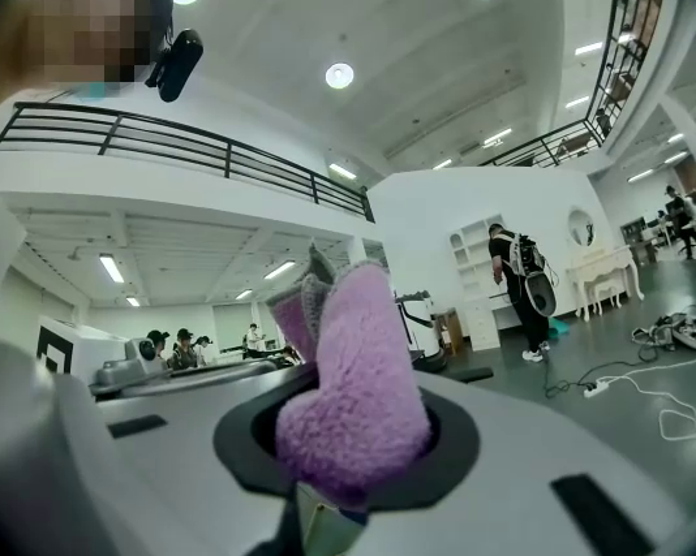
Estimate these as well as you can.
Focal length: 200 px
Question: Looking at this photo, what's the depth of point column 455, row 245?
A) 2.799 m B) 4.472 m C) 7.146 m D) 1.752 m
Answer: A)

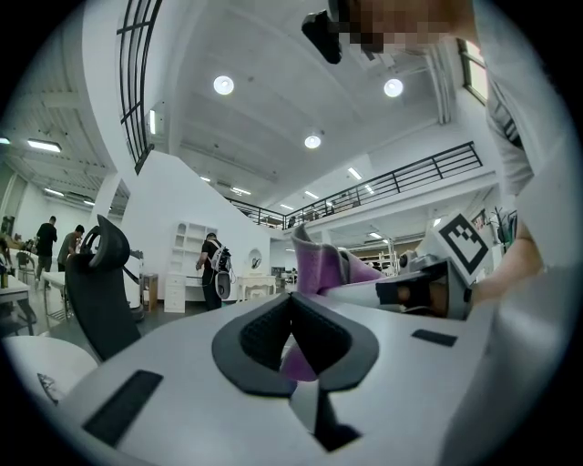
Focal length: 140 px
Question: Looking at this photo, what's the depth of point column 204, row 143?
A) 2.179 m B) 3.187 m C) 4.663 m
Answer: C)

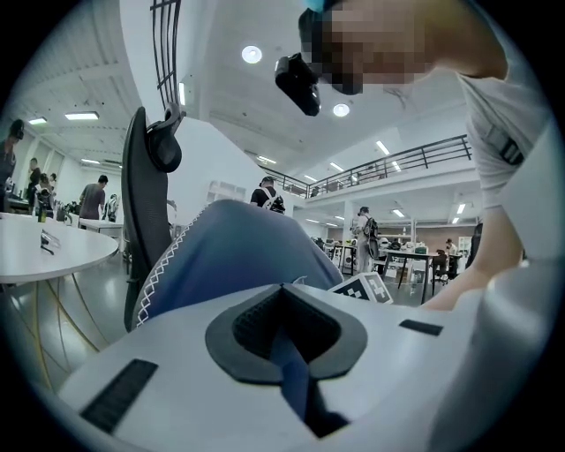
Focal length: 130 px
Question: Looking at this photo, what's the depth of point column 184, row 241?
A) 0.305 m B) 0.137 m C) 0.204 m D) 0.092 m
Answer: B)

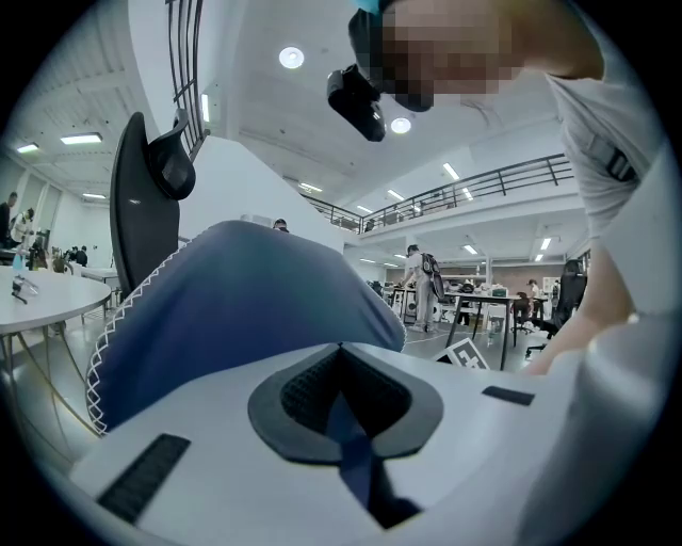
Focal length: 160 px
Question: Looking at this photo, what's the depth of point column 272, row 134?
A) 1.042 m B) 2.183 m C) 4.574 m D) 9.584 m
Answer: C)

